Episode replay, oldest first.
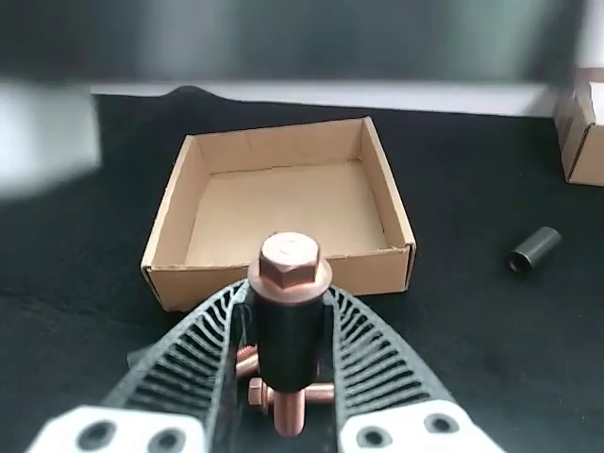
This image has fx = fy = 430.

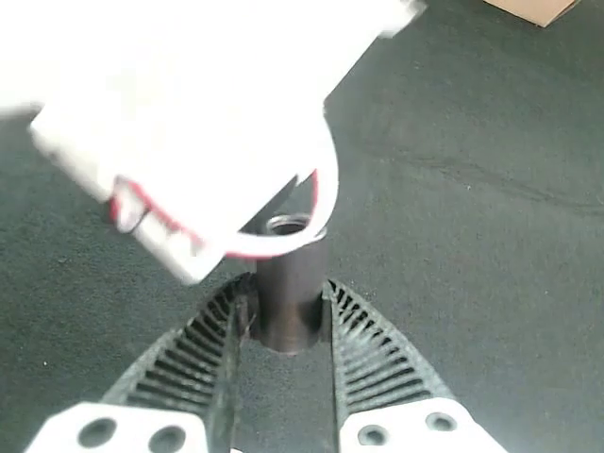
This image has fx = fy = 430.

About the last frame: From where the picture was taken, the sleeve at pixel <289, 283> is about 11.8 centimetres away.
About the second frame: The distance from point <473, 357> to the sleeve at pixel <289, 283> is 20.6 centimetres.
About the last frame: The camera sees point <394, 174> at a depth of 30.3 centimetres.
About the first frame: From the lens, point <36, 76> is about 54.5 centimetres away.
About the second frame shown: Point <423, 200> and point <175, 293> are 17.8 centimetres apart.
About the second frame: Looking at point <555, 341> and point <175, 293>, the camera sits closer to point <175, 293>.
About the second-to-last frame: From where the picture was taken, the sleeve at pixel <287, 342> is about 12.2 centimetres away.
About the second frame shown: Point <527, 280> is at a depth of 30.4 centimetres.
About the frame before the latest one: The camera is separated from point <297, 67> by 44.5 centimetres.
